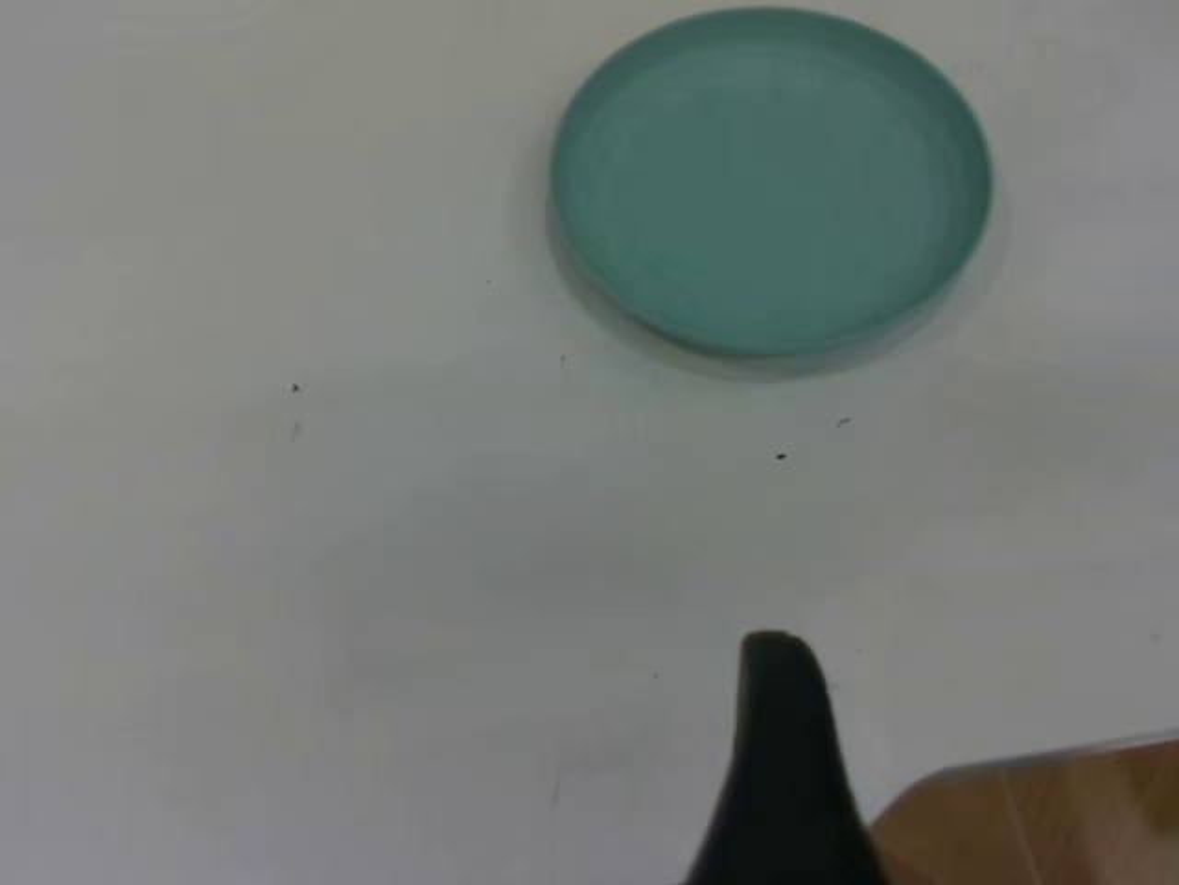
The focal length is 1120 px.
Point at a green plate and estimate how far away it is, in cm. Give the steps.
Position in the image: (770, 183)
Edge pixels: (551, 181), (990, 181)
Apparent size = 990 - 551 = 439 px
Physical size ≈ 20.1 cm
Distance from the camera = focal length · physical size / apparent size = 1120 · 20.1 / 439 = 51.3 cm
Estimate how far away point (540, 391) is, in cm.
48.9
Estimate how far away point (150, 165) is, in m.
0.551
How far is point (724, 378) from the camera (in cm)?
48.9
